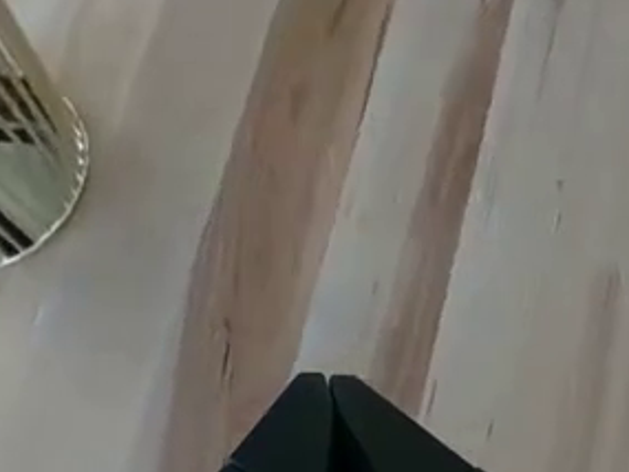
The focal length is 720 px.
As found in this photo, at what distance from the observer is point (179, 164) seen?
26.6 cm

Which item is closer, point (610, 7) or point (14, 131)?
point (14, 131)

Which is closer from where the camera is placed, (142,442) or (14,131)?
(14,131)

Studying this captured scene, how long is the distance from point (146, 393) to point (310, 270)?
7.1 cm

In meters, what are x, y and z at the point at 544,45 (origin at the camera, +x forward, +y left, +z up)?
(0.286, -0.088, 0.073)

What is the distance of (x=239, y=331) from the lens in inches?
9.69

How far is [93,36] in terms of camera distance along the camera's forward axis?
0.283 metres

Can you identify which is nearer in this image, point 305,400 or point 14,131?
point 305,400

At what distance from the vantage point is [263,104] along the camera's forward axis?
0.275 m

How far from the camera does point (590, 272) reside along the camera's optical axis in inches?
10.08

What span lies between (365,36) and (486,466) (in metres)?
0.166

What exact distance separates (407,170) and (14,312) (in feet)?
0.494

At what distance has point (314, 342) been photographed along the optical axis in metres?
0.246

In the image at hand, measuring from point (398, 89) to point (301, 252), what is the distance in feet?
0.245

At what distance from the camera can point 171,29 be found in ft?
0.935

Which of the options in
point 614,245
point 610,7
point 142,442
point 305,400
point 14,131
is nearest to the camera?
point 305,400

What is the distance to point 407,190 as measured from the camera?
0.869 ft

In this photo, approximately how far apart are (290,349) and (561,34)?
16.2 cm

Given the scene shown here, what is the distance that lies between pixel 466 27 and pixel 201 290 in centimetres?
14.5

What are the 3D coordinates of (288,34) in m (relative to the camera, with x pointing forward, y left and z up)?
(0.285, 0.011, 0.078)

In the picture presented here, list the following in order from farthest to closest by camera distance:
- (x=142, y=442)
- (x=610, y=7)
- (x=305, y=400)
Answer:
(x=610, y=7) > (x=142, y=442) > (x=305, y=400)

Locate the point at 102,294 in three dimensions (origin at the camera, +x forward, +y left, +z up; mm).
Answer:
(249, 75, -21)

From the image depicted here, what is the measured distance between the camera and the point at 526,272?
0.256 meters
